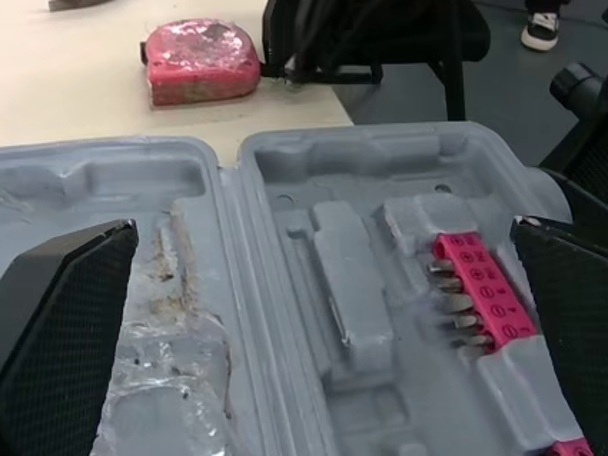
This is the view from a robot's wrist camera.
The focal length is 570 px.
> Can you tell how far the point at (489, 150) is from the camera?
A: 0.480 meters B: 0.247 meters C: 0.127 meters D: 0.066 meters
B: 0.247 meters
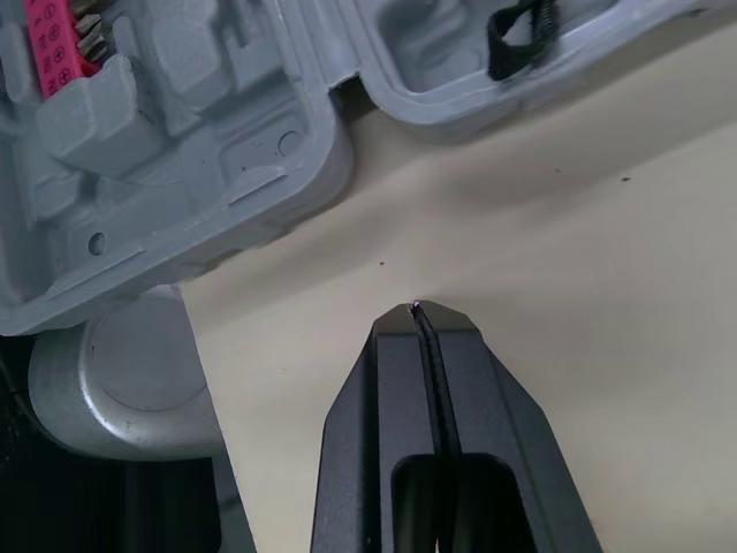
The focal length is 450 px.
> Can you tell how far the point at (696, 88) is from the camera?
A: 0.176 meters B: 0.314 meters C: 0.559 meters D: 0.099 meters
D: 0.099 meters
